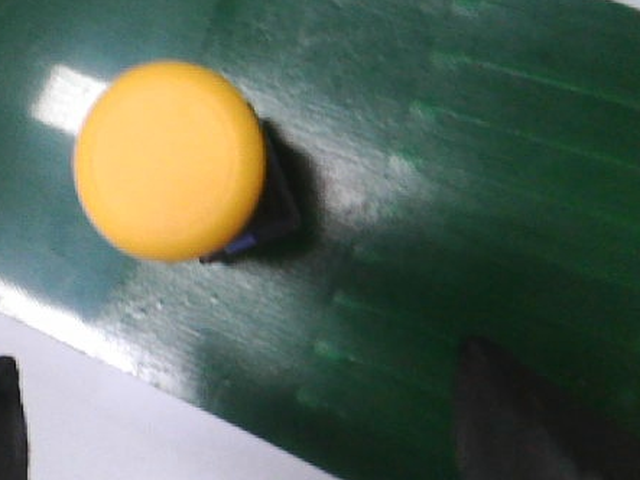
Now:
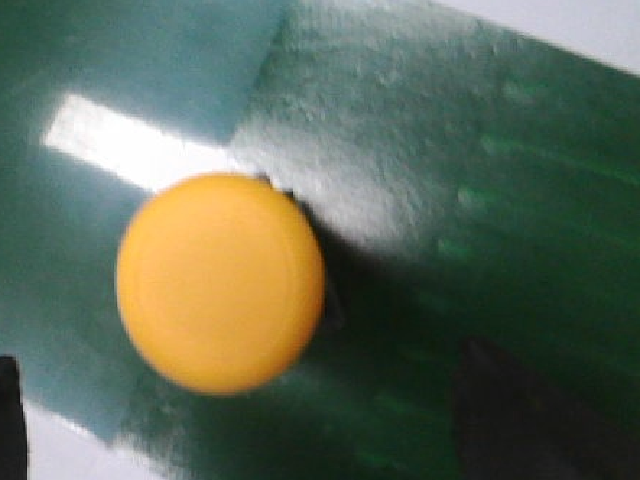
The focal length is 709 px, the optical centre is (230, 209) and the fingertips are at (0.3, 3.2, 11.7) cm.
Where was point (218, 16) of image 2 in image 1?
out of view
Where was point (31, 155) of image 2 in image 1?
[3, 81]
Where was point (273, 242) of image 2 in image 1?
[217, 123]
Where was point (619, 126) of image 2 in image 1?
[560, 36]
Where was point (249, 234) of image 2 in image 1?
[194, 117]
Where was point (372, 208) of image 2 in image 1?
[327, 123]
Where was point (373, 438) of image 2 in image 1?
[330, 335]
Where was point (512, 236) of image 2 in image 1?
[458, 144]
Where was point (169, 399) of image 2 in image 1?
[139, 306]
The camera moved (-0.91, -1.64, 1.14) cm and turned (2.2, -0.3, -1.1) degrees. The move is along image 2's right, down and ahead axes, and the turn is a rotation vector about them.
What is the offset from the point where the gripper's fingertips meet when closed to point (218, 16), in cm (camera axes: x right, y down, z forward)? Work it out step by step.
Same point in image 1: out of view, so can't triangulate
Depth ~ 20.7 cm
Right of the camera = (x - centre x) * depth / focal length = (218 - 230) * 20.7 / 709 = -0.4 cm
Down from the camera = (y - centre y) * depth / focal length = (16 - 209) * 20.7 / 709 = -5.6 cm
Offset = (right, down, depth) - fingertips = (-0.4, -5.6, 20.7) - (0.3, 3.2, 11.7) = (-0.7, -8.8, 9.0) cm
Is that point where the fingertips would close? no
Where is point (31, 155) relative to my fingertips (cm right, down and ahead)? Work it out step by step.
Same point in image 1: (3, 81)
Lens distortion: small
Corrected for the turn = (3, 81) rotated by (-2.2, 0.3, 1.1) degrees = (11, 105)
Parallax in y = 105 - 155 = -50 px
Pixels from centre = 105 - 209 = -104 px
Depth = (focal length * move down - pixels from centre * move ahead) / parallax = (709 * (-1.64) - (-104) * 1.14) / (-50) = (-1162.76 - (-118.56)) / (-50) = -1044.2 / (-50) = 20.9 cm
Right of the camera = (x - centre x) * depth / focal length = (31 - 230) * 20.9 / 709 = -5.9 cm
Down from the camera = (y - centre y) * depth / focal length = (155 - 209) * 20.9 / 709 = -1.6 cm
Offset = (right, down, depth) - fingertips = (-5.9, -1.6, 20.9) - (0.3, 3.2, 11.7) = (-6.2, -4.8, 9.2) cm
Is that point where the fingertips would close? no
